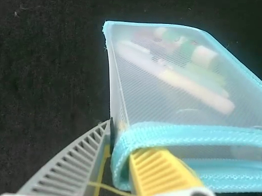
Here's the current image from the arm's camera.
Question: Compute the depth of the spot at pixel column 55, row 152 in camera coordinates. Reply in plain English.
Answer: The camera is 305 mm from the spot at pixel column 55, row 152.

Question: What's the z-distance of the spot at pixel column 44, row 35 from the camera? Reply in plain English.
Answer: Estimated at 376 mm.

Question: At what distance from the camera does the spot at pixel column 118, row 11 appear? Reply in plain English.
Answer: I'd say 363 mm.

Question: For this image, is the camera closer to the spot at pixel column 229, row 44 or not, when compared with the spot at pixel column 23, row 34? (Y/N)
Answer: Y

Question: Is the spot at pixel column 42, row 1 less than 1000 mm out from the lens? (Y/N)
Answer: Y

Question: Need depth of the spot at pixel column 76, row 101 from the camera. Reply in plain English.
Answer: That's 323 mm.

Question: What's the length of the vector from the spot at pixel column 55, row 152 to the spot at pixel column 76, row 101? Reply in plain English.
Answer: 73 mm or so.

